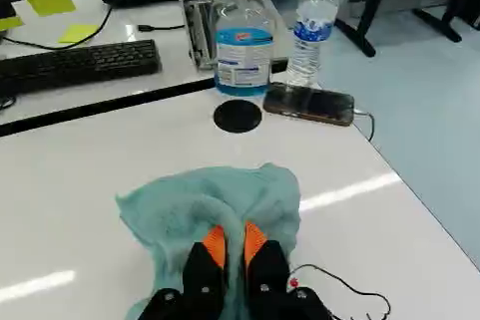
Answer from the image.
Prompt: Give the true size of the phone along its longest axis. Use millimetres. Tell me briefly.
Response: That's around 162 millimetres.

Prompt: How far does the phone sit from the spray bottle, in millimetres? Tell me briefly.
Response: approx 148 millimetres

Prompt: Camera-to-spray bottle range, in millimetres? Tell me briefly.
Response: 406 millimetres.

